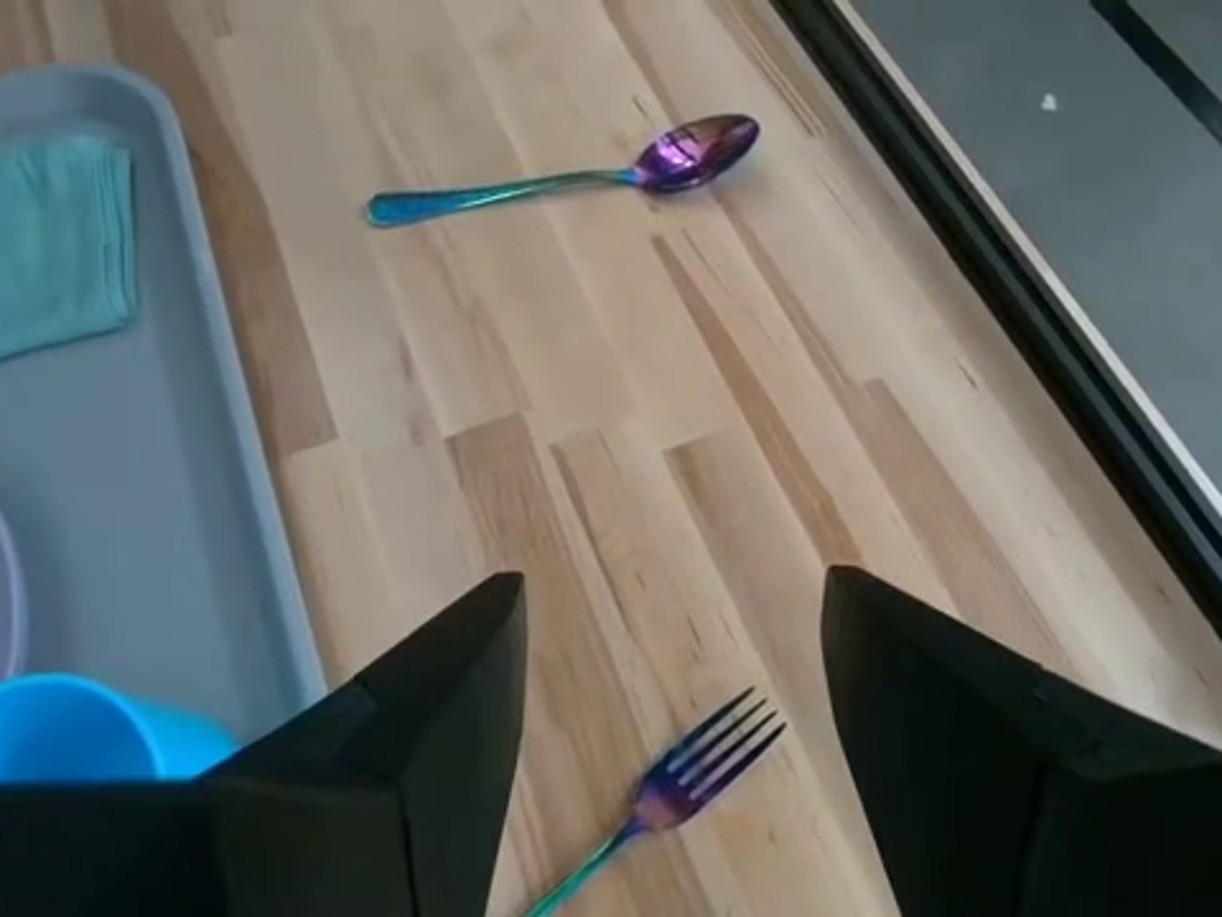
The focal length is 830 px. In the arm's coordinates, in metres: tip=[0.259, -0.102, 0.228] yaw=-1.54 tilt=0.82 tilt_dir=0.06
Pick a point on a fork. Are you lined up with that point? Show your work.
Fork: at (683, 762)
Going straight down, the gripper lands at: (636, 779)
Error right in the image ≈ 0.019 m
Error up in the image ≈ 0.006 m
Image right, in the arm's axes = (cos(yaw), sin(yaw)) = (cos(-1.54), sin(-1.54)) = (0.031, -1.000)
Image up, in the arm's axes = (-sin(yaw), cos(yaw)) = (1.000, 0.031)
Move = error right * image right + error up * image up = 0.019 * (0.031, -1.000) + 0.006 * (1.000, 0.031) = (0.007, -0.019) m
New position = tip + move = (0.259, -0.102) + (0.007, -0.019) = (0.266, -0.121) m
Length of the move = sqrt(0.007^2 + (-0.019)^2) = 0.02025 m
Lined up (within 0.02 m)? 0.02025 >= 0.02, so no
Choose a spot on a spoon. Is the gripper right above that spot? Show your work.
Spoon: at (579, 177)
Going straight down, the gripper lands at: (636, 779)
Error right in the image ≈ -0.026 m
Error up in the image ≈ 0.299 m
Image right, in the arm's axes = (cos(yaw), sin(yaw)) = (cos(-1.54), sin(-1.54)) = (0.031, -1.000)
Image up, in the arm's axes = (-sin(yaw), cos(yaw)) = (1.000, 0.031)
Move = error right * image right + error up * image up = -0.026 * (0.031, -1.000) + 0.299 * (1.000, 0.031) = (0.298, 0.035) m
New position = tip + move = (0.259, -0.102) + (0.298, 0.035) = (0.557, -0.067) m
Length of the move = sqrt(0.298^2 + 0.035^2) = 0.300 m
Lined up (within 0.02 m)? 0.300 >= 0.02, so no
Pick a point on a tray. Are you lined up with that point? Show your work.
Tray: at (235, 436)
Going straight down, the gripper lands at: (636, 779)
Error right in the image ≈ -0.174 m
Error up in the image ≈ 0.137 m
Image right, in the arm's axes = (cos(yaw), sin(yaw)) = (cos(-1.54), sin(-1.54)) = (0.031, -1.000)
Image up, in the arm's axes = (-sin(yaw), cos(yaw)) = (1.000, 0.031)
Move = error right * image right + error up * image up = -0.174 * (0.031, -1.000) + 0.137 * (1.000, 0.031) = (0.132, 0.178) m
New position = tip + move = (0.259, -0.102) + (0.132, 0.178) = (0.391, 0.076) m
Length of the move = sqrt(0.132^2 + 0.178^2) = 0.222 m
Lined up (within 0.02 m)? 0.222 >= 0.02, so no
